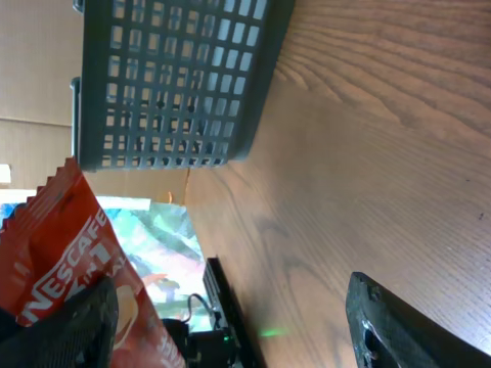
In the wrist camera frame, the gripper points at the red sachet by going up.
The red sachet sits 0.089 m from the camera.
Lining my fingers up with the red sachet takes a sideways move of 0.045 m to the left.
